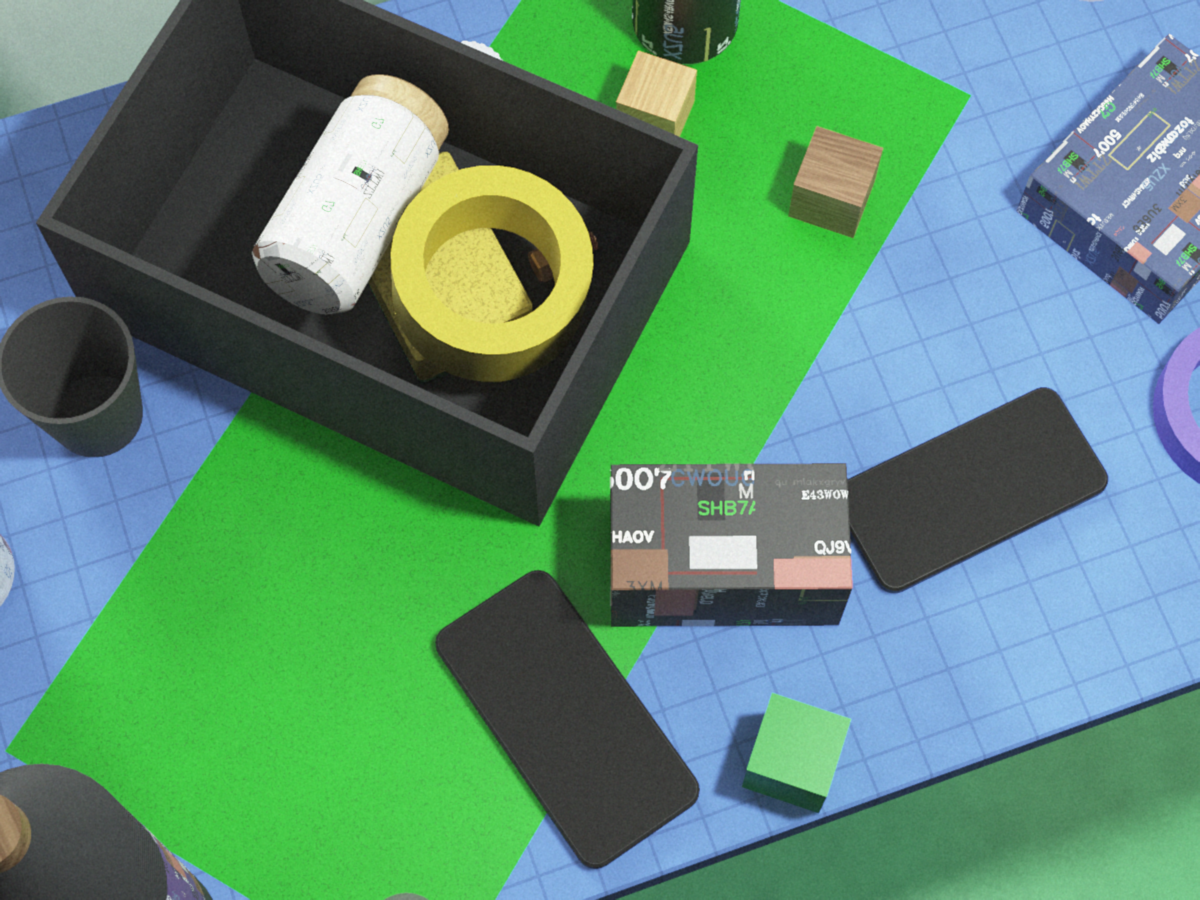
The camera sees the phone @ (567,719) at a depth of 1.19 m.
Measured along its longest side, the phone @ (567,719) is about 0.16 m.
From the image, the width of the phone @ (567,719) is estimated at 0.08 m.
